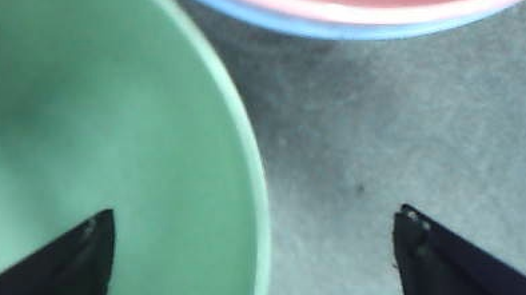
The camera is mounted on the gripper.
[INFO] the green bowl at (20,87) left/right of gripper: left
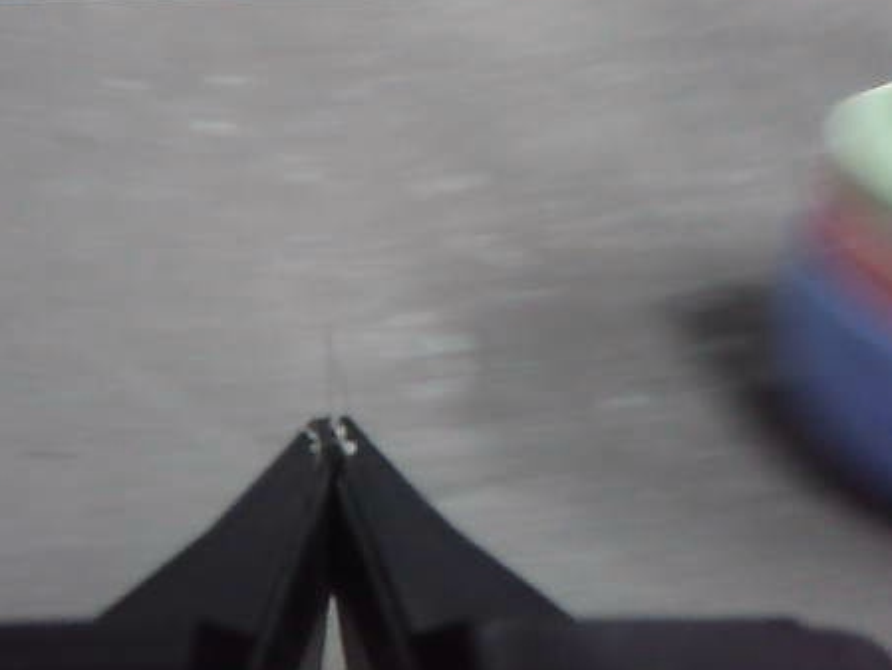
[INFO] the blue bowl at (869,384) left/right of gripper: right
